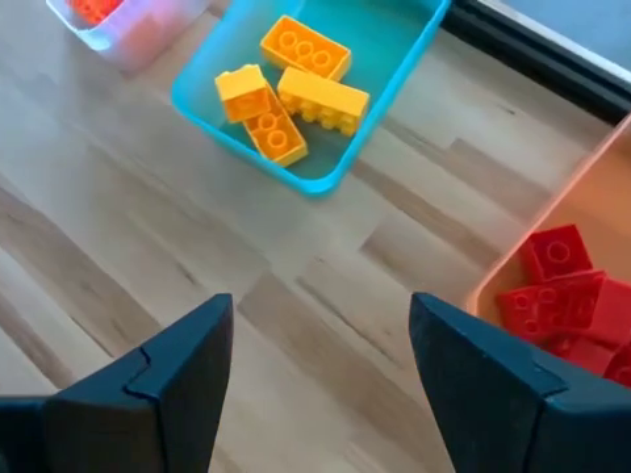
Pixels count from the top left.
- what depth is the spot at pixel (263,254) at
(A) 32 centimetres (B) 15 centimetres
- A
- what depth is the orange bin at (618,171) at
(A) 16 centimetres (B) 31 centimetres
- B
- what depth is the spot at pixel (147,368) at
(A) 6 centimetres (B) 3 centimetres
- A
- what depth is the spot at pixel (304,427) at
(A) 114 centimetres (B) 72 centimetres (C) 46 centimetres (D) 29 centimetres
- D
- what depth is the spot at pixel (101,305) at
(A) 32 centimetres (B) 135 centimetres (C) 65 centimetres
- A
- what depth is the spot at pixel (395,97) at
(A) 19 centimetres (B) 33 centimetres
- B
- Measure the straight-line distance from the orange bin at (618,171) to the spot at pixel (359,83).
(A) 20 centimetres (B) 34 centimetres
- A
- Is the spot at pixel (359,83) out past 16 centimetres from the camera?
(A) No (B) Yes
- B
